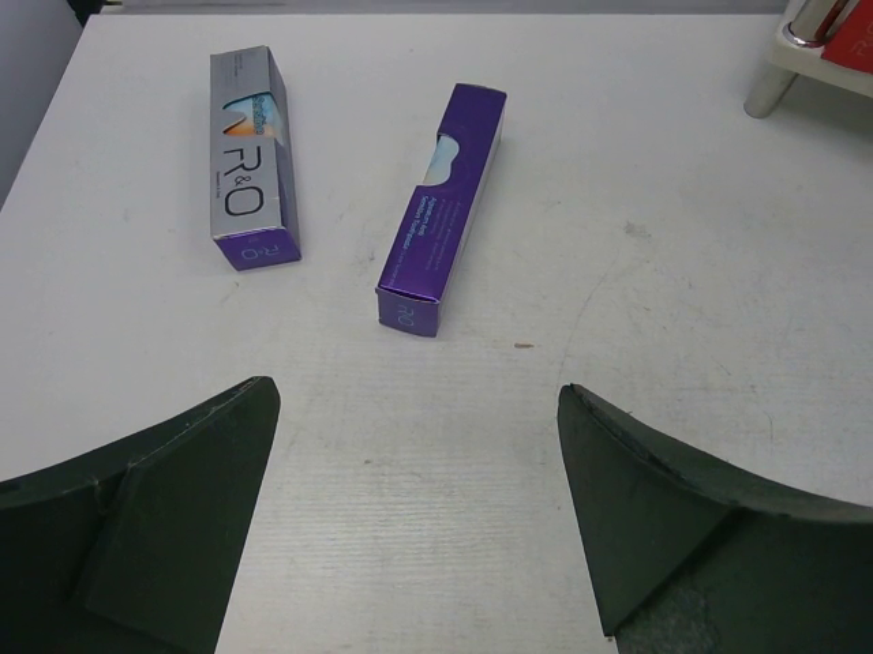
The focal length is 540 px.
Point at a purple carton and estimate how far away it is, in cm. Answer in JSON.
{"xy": [438, 218], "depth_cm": 33.8}
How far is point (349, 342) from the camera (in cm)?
35.3
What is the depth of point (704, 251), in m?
0.383
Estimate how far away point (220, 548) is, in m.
0.113
